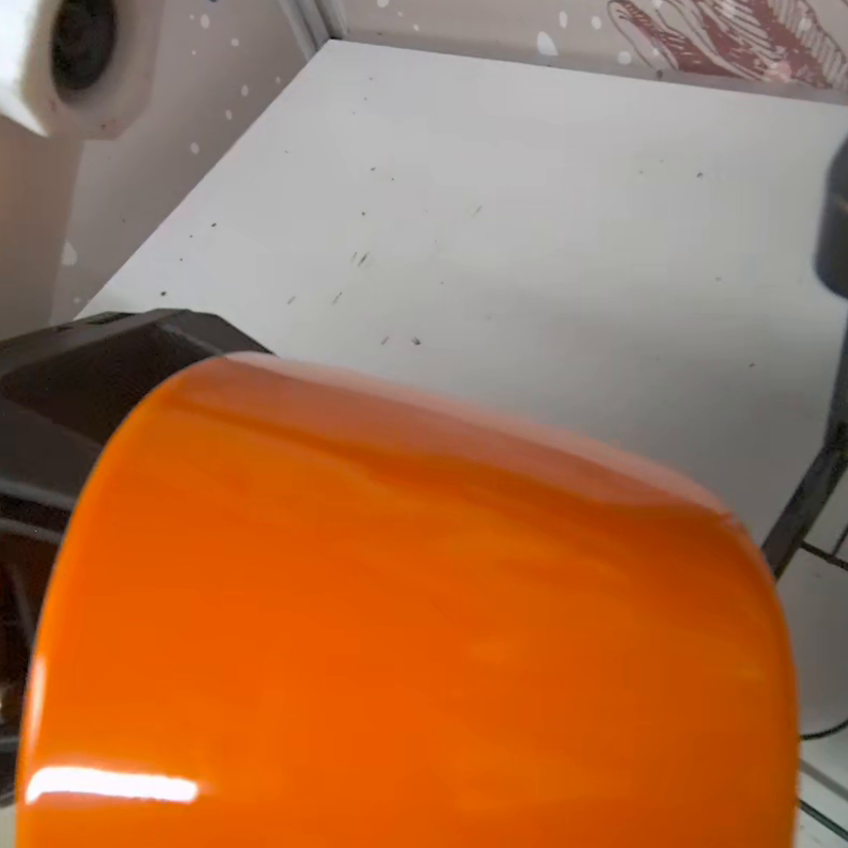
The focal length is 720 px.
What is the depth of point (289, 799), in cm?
6.5
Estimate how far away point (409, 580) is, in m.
0.07
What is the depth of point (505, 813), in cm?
6.8
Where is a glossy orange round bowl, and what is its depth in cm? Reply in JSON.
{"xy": [410, 780], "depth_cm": 6.7}
